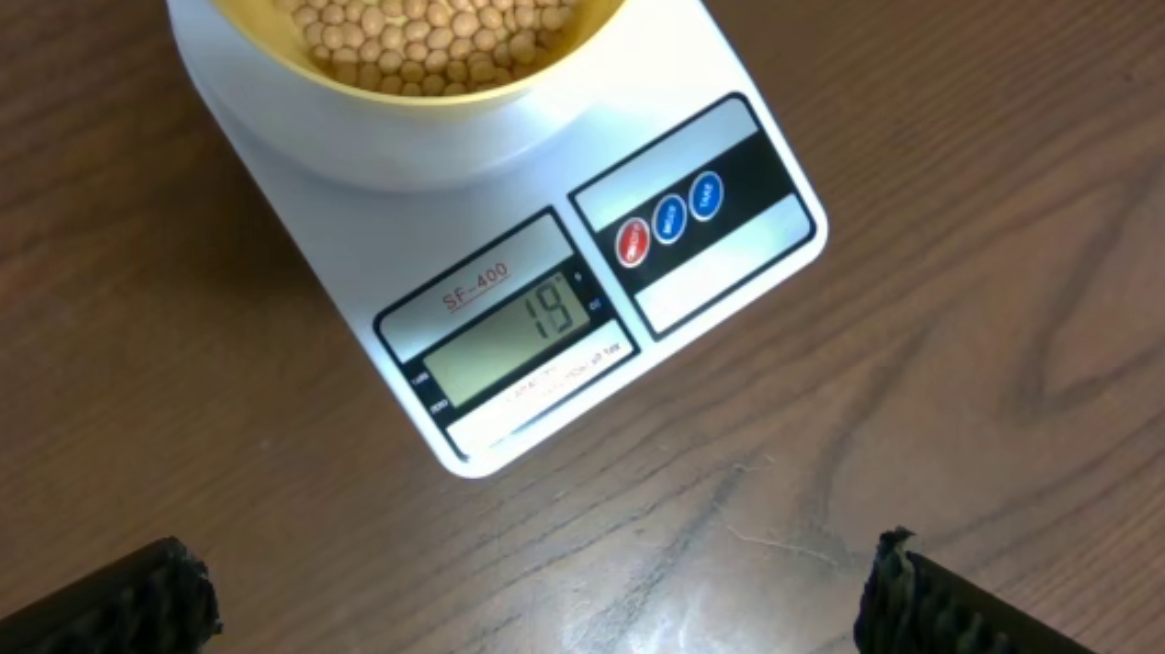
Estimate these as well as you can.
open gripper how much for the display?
Best guess: 0.7 in.
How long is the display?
Best guess, 2.0 in.
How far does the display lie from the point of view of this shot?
Around 8.9 in.
